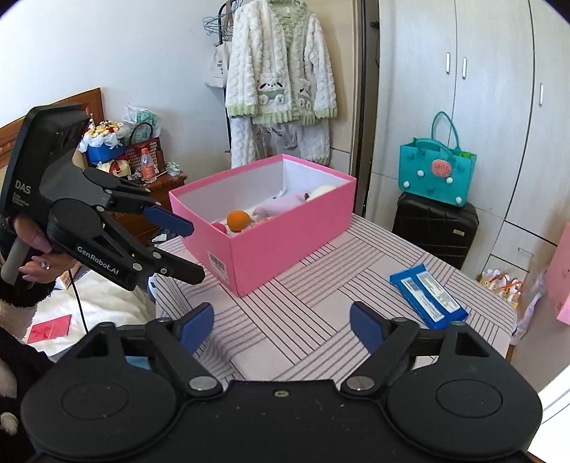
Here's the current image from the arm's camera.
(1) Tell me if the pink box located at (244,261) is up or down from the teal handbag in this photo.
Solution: down
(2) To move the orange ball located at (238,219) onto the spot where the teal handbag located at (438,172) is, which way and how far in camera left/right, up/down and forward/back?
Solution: 669 mm to the right, 224 mm up and 324 mm forward
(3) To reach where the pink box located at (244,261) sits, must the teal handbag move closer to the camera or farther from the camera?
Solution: closer
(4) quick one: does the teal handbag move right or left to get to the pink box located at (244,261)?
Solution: left
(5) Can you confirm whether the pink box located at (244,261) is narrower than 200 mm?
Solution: no
